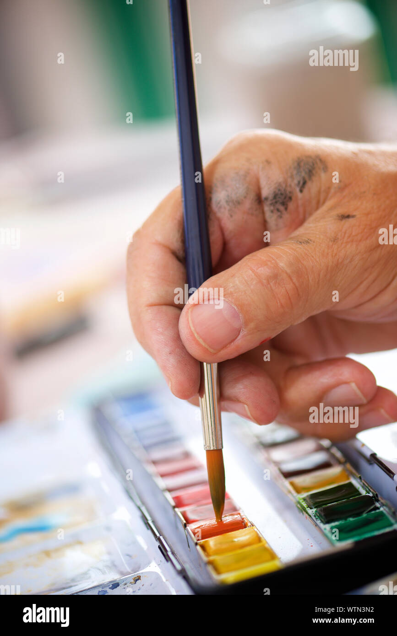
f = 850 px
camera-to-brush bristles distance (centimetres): 25.5
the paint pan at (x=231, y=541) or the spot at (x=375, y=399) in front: paint pan at (x=231, y=541)
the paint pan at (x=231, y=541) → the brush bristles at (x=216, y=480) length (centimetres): 2.0
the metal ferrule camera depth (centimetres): 26.1
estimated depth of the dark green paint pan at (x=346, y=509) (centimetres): 25.0
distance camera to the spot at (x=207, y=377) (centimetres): 26.4
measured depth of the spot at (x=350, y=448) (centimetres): 27.7
